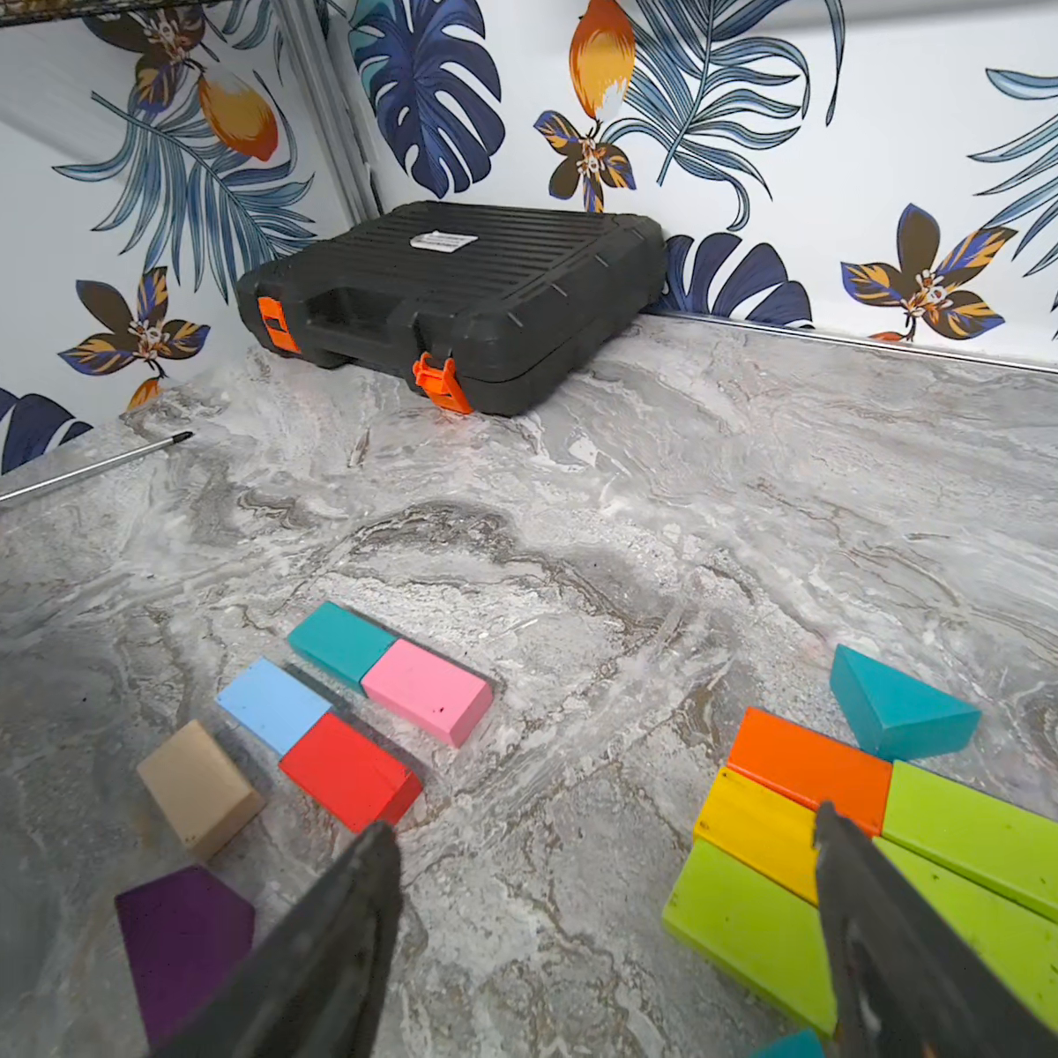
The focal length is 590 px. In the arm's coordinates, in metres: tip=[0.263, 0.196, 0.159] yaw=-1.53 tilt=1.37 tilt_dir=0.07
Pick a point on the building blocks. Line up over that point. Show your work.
Building blocks: pixel (974, 836)
Going straight down, the gripper lands: below the image
Gap right in the image: about 0.119 m
Gap up in the image: about 0.061 m
Image right, in the arm's axes = (cos(yaw), sin(yaw)) = (cos(-1.53), sin(-1.53)) = (0.041, -0.999)
Image up, in the arm's axes = (-sin(yaw), cos(yaw)) = (0.999, 0.041)
Move = gap right * image right + gap up * image up = 0.119 * (0.041, -0.999) + 0.061 * (0.999, 0.041) = (0.066, -0.116) m
New position = tip + move = (0.263, 0.196) + (0.066, -0.116) = (0.329, 0.080) m
Length of the move = sqrt(0.066^2 + (-0.116)^2) = 0.133 m
Lined up before the move (within 0.02 m)? 0.133 >= 0.02, so no
